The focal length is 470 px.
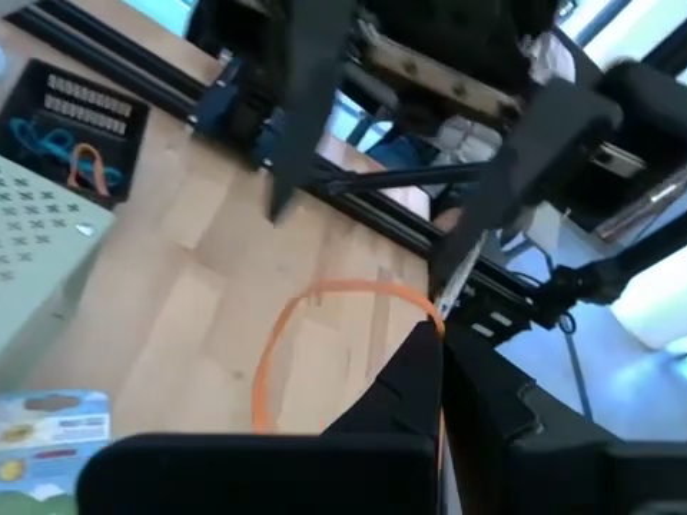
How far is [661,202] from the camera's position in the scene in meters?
3.192

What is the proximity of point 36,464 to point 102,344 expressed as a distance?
11.4 centimetres

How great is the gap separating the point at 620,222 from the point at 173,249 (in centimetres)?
374.6

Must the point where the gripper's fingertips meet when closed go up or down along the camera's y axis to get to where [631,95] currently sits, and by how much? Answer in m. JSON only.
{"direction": "up", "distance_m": 0.075}

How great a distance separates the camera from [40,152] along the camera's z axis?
47.5 cm

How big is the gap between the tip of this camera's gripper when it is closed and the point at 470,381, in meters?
0.032

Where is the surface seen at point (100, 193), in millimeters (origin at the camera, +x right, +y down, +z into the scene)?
(-239, -63, 486)

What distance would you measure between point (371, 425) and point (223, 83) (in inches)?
26.50

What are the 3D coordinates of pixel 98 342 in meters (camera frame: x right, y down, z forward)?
(-0.211, 0.074, 0.422)

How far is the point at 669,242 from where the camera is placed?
0.652 m

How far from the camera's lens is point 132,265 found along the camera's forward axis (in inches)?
18.91

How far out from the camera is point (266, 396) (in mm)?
472

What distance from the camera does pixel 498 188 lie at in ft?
0.470

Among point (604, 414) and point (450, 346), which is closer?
point (450, 346)

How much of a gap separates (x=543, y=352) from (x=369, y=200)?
1972mm

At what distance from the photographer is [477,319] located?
81.5 cm

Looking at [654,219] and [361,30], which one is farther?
[654,219]

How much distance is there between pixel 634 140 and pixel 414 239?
58.3 centimetres

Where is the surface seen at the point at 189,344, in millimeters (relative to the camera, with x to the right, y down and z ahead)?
(-147, 84, 463)

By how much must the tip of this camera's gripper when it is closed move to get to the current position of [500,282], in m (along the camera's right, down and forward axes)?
(0.258, 0.025, 0.694)

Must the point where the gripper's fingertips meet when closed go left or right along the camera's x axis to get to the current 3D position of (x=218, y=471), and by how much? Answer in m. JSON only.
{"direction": "left", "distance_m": 0.031}

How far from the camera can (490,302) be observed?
0.786 metres

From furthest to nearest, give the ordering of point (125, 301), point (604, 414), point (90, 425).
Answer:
point (604, 414), point (125, 301), point (90, 425)

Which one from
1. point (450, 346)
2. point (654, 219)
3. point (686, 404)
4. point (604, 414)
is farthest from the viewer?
point (654, 219)

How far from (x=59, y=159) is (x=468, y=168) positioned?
46.6 cm

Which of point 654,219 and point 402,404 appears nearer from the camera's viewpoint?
point 402,404

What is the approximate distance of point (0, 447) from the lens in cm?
32.6
